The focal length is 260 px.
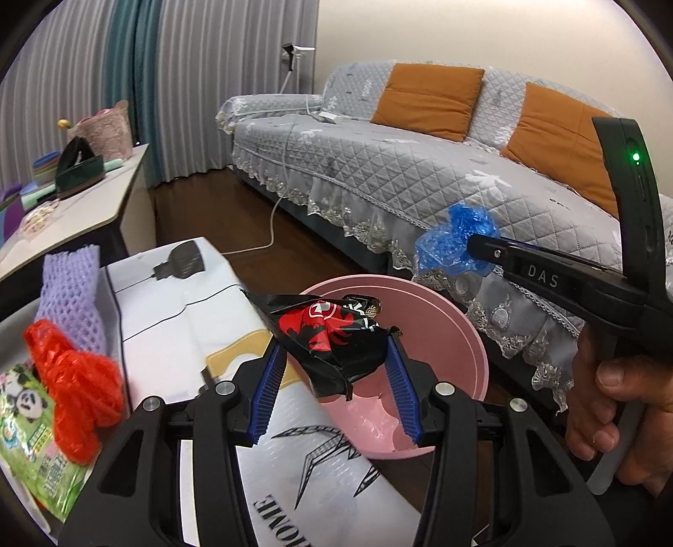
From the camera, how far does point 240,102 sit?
1245 millimetres

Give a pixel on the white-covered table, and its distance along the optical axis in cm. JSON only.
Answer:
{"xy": [181, 303], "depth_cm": 22.7}

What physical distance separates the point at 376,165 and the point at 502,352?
0.505 metres

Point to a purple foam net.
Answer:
(73, 290)

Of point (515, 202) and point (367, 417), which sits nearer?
point (515, 202)

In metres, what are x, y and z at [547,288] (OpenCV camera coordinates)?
(0.094, 0.006, 0.087)

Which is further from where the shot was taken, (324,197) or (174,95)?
(174,95)

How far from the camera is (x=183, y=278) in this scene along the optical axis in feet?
0.820

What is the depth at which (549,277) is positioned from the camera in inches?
3.40

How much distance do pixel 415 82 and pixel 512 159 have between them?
0.598m

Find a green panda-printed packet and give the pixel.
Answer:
(30,433)

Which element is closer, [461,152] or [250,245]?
[461,152]

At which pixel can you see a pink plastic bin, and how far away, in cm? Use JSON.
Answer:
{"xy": [475, 336], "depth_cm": 27.7}

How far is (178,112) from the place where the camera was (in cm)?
139.3

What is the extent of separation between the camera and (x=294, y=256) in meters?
0.880

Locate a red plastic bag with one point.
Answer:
[71, 378]

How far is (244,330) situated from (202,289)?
0.250 ft

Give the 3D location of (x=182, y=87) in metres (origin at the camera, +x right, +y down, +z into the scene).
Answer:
(-1.149, -1.392, 1.286)

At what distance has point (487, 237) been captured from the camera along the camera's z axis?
0.157 metres

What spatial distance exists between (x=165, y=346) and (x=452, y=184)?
0.501 m

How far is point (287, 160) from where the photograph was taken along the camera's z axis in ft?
2.895

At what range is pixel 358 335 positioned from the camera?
11.0cm

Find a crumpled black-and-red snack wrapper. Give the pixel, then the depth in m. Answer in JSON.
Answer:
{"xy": [332, 336], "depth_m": 0.110}
